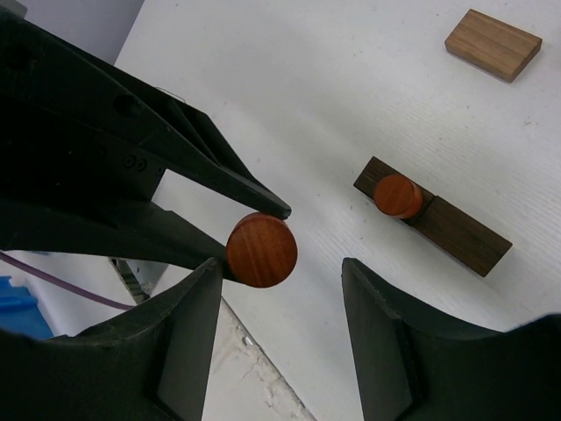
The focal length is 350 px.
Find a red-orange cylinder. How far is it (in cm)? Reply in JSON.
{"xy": [261, 250], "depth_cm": 13.9}
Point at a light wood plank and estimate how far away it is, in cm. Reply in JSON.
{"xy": [493, 45], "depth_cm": 24.8}
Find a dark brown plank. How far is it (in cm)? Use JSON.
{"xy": [456, 231], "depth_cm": 23.5}
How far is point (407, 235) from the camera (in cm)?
28.3
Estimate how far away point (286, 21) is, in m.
0.37
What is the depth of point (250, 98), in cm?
38.8
